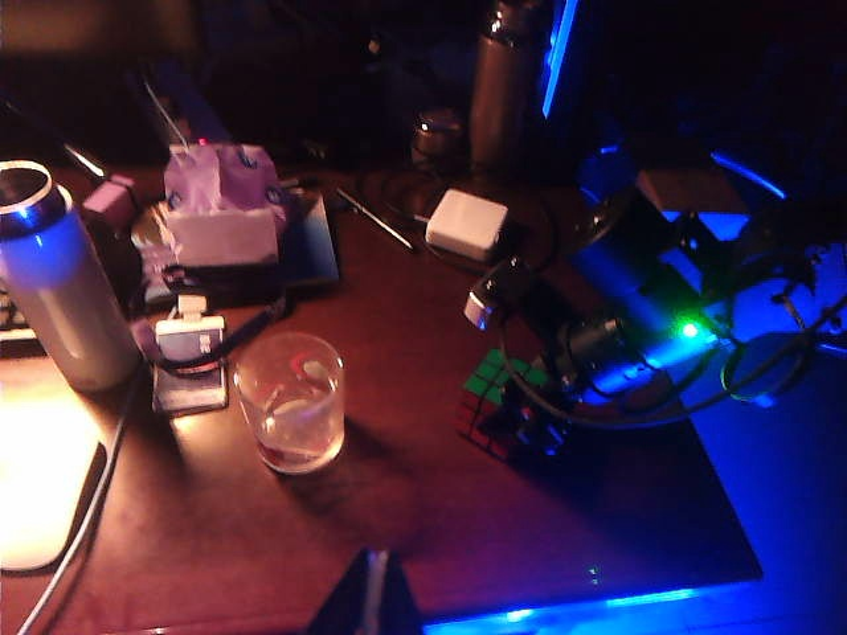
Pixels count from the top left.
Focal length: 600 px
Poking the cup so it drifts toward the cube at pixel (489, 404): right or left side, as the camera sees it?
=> left
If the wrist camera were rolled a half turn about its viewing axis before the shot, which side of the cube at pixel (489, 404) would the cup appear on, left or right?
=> right
